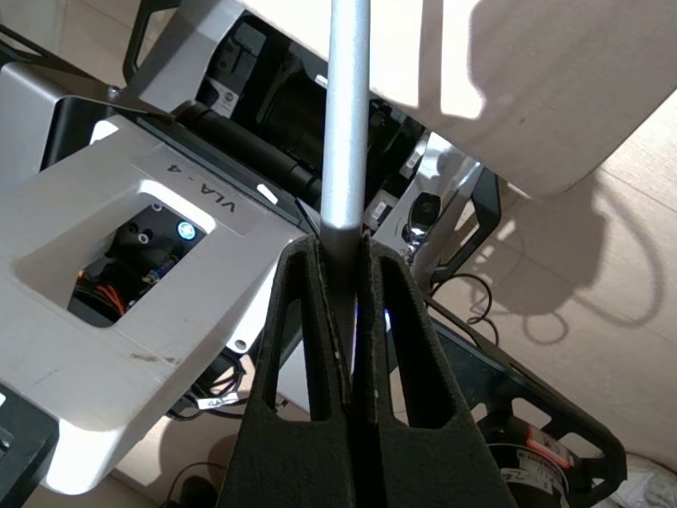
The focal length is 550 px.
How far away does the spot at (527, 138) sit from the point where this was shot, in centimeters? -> 21.1
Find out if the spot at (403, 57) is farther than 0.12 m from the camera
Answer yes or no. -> yes
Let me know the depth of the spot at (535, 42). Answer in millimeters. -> 194
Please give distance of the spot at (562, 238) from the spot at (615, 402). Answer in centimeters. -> 38.7
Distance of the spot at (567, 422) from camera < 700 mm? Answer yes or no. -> yes
